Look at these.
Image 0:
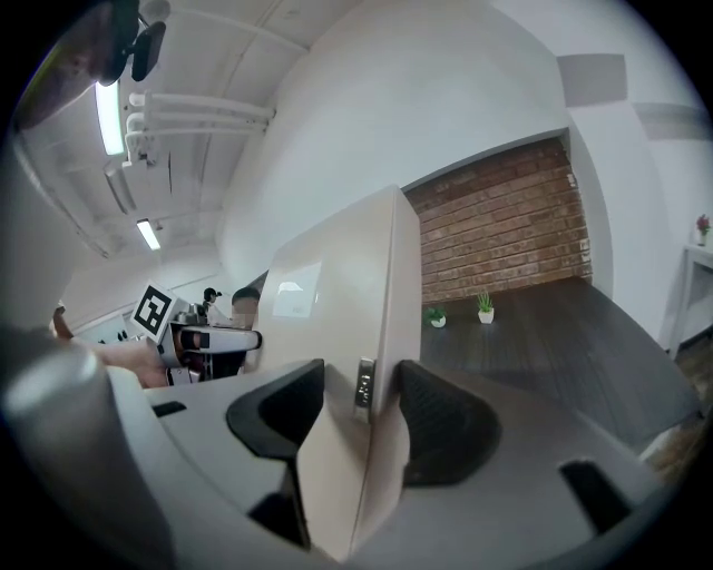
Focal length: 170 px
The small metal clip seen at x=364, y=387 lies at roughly 8.9 centimeters from the camera.
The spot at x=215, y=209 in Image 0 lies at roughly 249.4 centimeters from the camera.
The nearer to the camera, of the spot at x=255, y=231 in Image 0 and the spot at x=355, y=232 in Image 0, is the spot at x=355, y=232 in Image 0.
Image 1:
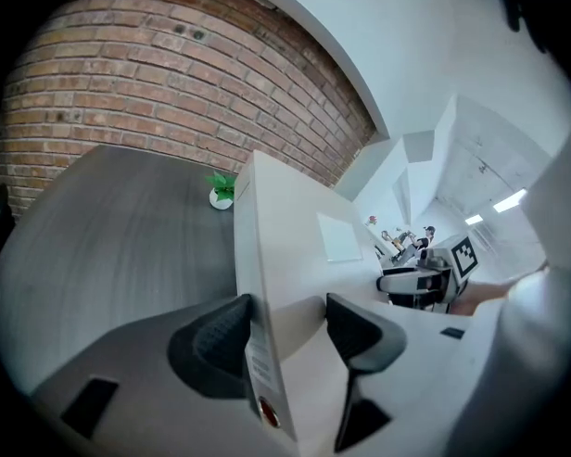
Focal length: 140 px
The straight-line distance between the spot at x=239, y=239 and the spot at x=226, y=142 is 56.2 centimeters.
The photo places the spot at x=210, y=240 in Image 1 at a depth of 26.6 centimeters.
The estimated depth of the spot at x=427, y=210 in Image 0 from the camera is 85.4 centimeters.
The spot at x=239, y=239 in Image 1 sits 10.4 centimeters from the camera.
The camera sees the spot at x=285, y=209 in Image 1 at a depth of 10.7 centimeters.
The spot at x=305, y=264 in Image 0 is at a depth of 15.2 centimeters.
